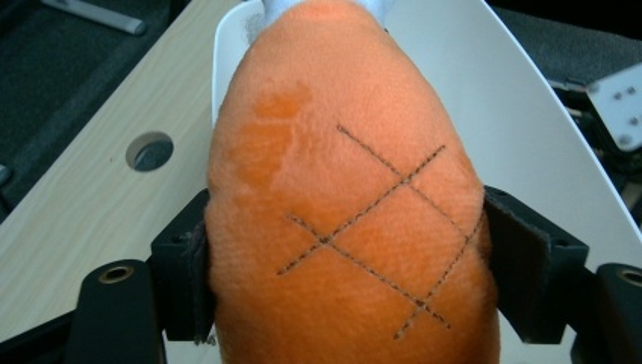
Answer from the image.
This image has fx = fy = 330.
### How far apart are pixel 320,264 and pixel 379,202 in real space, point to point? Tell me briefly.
About 0.7 in, straight-line.

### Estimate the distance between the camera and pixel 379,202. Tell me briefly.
Depth: 2.5 in.

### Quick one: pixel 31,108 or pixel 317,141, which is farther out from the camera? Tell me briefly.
Pixel 31,108.

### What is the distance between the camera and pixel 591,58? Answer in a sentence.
Its depth is about 48.2 in.

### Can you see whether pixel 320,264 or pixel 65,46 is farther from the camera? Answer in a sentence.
Pixel 65,46 is deeper.

